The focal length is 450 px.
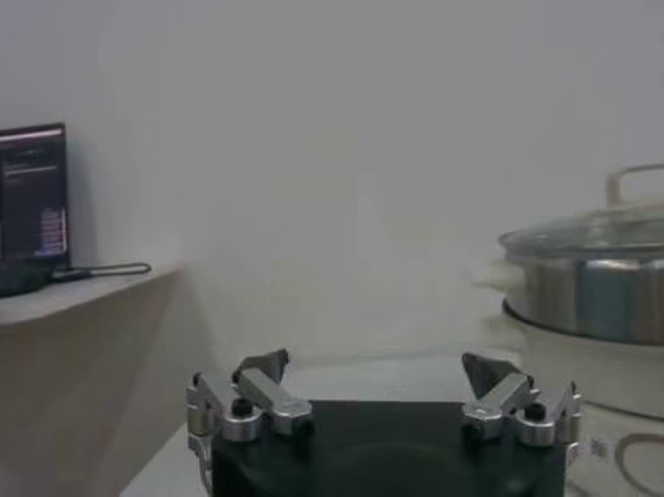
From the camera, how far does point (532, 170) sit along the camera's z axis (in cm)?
70.8

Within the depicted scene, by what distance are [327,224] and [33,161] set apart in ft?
1.70

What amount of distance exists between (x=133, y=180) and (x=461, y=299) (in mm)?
607

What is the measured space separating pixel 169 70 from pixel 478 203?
1.864 ft

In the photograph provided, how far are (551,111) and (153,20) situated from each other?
26.65 inches

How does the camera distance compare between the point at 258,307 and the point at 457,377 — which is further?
the point at 258,307

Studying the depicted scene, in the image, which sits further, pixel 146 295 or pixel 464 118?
pixel 146 295

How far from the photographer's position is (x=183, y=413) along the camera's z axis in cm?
82.9

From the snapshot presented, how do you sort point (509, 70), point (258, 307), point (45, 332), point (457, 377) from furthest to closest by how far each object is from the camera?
point (45, 332) > point (258, 307) > point (509, 70) > point (457, 377)

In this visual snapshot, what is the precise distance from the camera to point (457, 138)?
0.72 m

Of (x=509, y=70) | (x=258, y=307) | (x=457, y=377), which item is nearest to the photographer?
(x=457, y=377)

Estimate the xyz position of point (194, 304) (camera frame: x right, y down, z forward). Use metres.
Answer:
(-0.244, 0.100, 0.806)

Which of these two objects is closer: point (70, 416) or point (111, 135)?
point (111, 135)

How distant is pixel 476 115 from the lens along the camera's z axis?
2.337ft

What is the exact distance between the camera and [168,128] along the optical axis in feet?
2.57

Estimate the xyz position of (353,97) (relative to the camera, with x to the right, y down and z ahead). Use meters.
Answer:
(0.037, -0.249, 0.737)

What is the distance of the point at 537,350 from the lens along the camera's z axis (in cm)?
39.5

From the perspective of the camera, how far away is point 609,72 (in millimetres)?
668

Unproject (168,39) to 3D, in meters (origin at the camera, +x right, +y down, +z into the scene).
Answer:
(-0.276, -0.353, 0.768)

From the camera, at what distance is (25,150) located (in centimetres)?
79.4

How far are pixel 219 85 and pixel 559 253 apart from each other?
0.62 meters

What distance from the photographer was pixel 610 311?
1.101 ft

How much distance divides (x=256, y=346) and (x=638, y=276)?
0.62 metres
